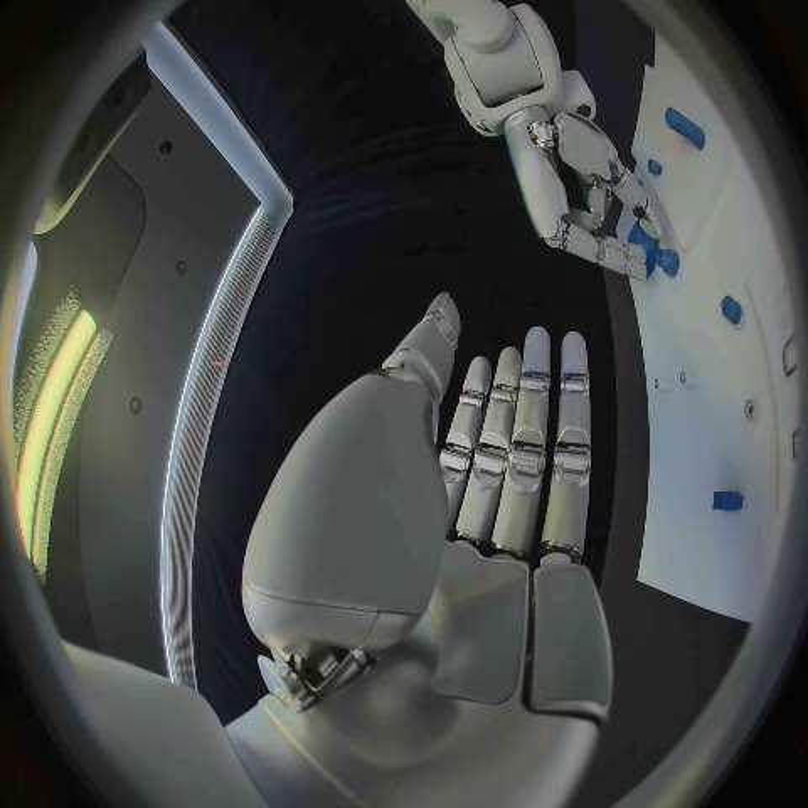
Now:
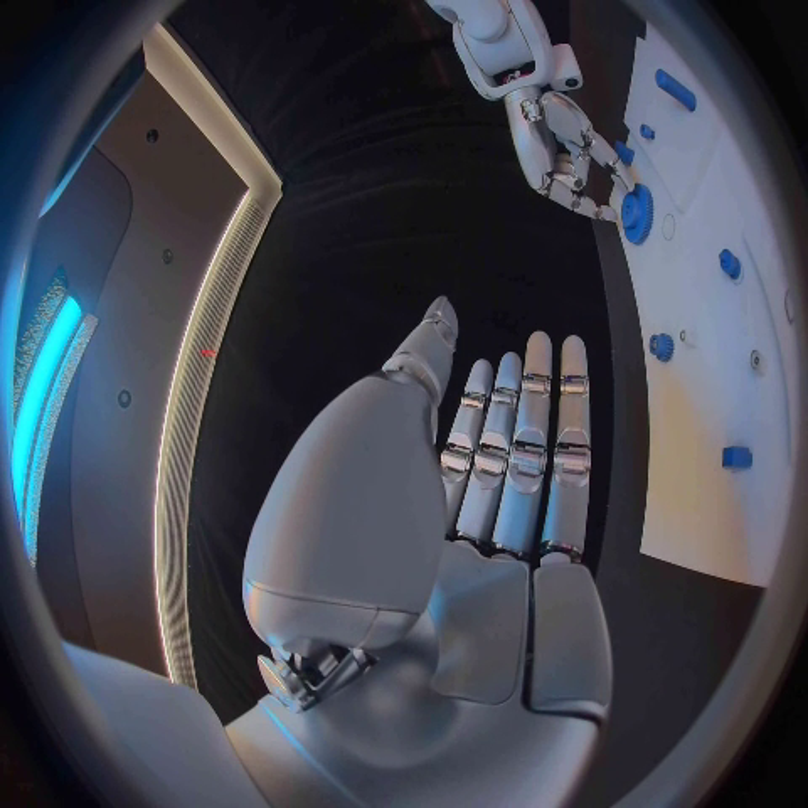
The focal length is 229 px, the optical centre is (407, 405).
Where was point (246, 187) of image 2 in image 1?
[258, 202]
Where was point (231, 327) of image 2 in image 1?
[242, 339]
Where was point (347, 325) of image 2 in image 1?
[357, 344]
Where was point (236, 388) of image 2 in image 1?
[246, 399]
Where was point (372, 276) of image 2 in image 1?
[382, 296]
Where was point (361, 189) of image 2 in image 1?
[371, 208]
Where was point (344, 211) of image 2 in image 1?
[354, 229]
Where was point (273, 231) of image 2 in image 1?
[284, 246]
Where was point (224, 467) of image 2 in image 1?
[232, 476]
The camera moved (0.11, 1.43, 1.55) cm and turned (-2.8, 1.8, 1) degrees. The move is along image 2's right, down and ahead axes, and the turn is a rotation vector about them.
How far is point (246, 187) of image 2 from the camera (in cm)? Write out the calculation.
Match in image 1: (258, 202)
Lens distortion: too large to triangulate
Depth ≈ 101.7 cm
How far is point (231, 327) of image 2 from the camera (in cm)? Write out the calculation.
Match in image 1: (242, 339)
Lens distortion: too large to triangulate
Depth ≈ 108.3 cm
